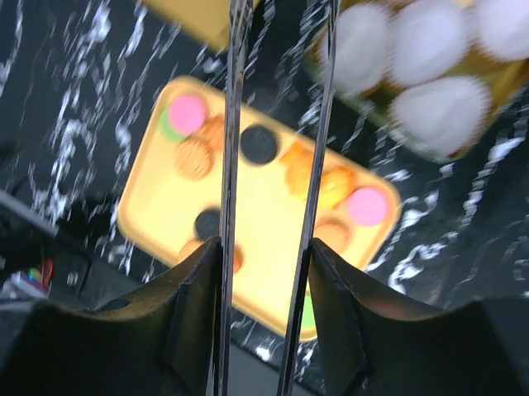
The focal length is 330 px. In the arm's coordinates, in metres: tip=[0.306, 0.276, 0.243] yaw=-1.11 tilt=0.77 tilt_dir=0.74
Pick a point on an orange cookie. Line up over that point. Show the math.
Orange cookie: at (193, 162)
Spot straight below the gripper: (317, 193)
Gap right in the picture ≈ -0.149 m
Gap up in the picture ≈ 0.034 m
Picture right, in the arm's axes = (cos(yaw), sin(yaw)) = (cos(-1.11), sin(-1.11)) = (0.445, -0.896)
Picture up, in the arm's axes = (-sin(yaw), cos(yaw)) = (0.896, 0.445)
Move = gap right × picture right + gap up × picture up = -0.149 × (0.445, -0.896) + 0.034 × (0.896, 0.445) = (-0.036, 0.149) m
New position = tip + move = (0.306, 0.276) + (-0.036, 0.149) = (0.270, 0.425) m
Distance to move = √((-0.036)² + 0.149²) = 0.153 m
Already lined up (within 0.02 m)? 0.153 ≥ 0.02, so no
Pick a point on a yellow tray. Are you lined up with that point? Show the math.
Yellow tray: at (160, 204)
Spot straight below the gripper: (317, 193)
Gap right in the picture ≈ -0.204 m
Gap up in the picture ≈ -0.019 m
Picture right, in the arm's axes = (cos(yaw), sin(yaw)) = (cos(-1.11), sin(-1.11)) = (0.445, -0.896)
Picture up, in the arm's axes = (-sin(yaw), cos(yaw)) = (0.896, 0.445)
Move = gap right × picture right + gap up × picture up = -0.204 × (0.445, -0.896) + (-0.019) × (0.896, 0.445) = (-0.108, 0.174) m
New position = tip + move = (0.306, 0.276) + (-0.108, 0.174) = (0.198, 0.450) m
Distance to move = √((-0.108)² + 0.174²) = 0.205 m
Lined up (within 0.02 m)? 0.205 ≥ 0.02, so no
